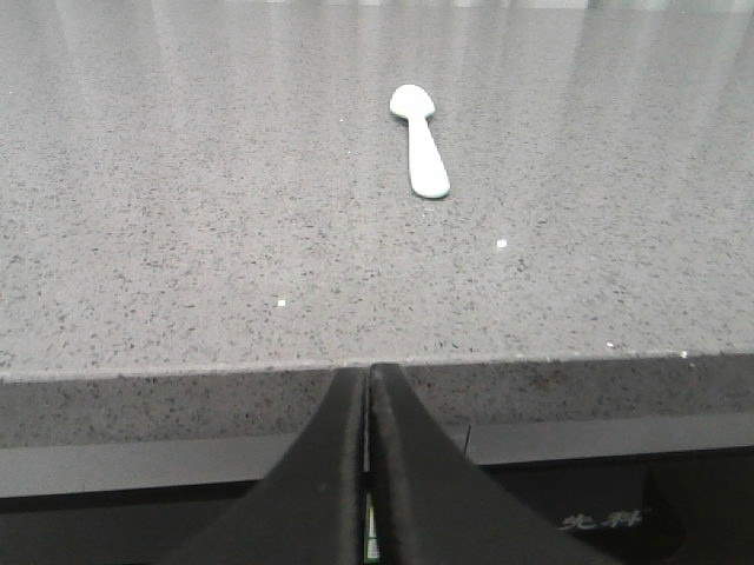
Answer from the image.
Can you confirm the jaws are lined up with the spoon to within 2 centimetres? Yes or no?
no

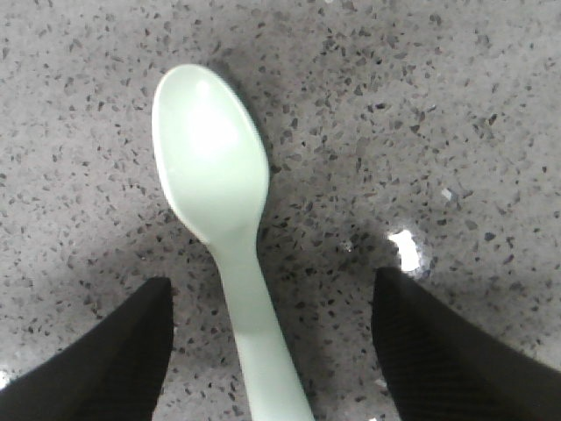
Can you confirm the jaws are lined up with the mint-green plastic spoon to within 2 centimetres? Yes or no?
no

